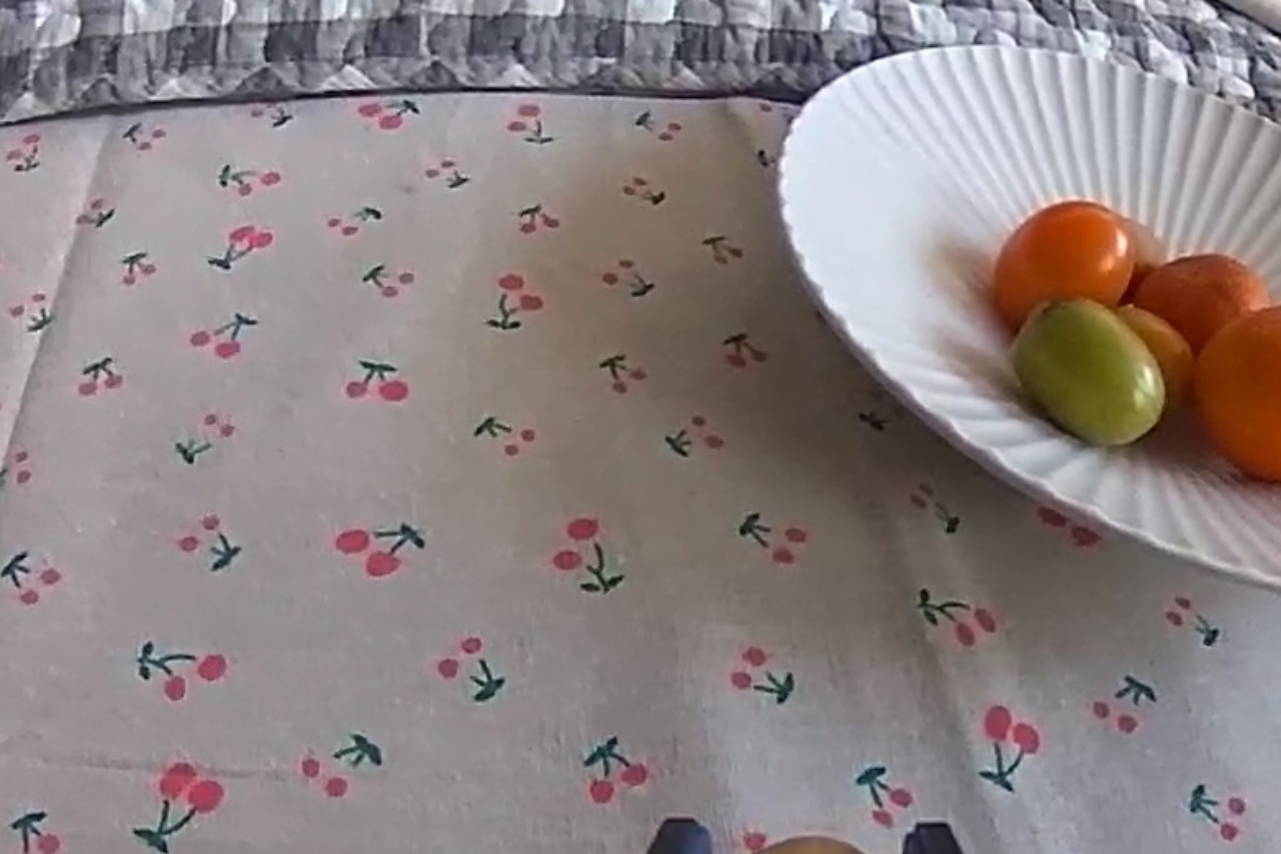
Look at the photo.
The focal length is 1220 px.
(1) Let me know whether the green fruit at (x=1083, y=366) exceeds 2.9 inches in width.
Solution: no
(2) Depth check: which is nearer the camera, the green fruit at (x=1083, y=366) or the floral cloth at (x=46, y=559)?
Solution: the floral cloth
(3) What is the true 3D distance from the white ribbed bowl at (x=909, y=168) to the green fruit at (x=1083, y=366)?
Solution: 3.4 inches
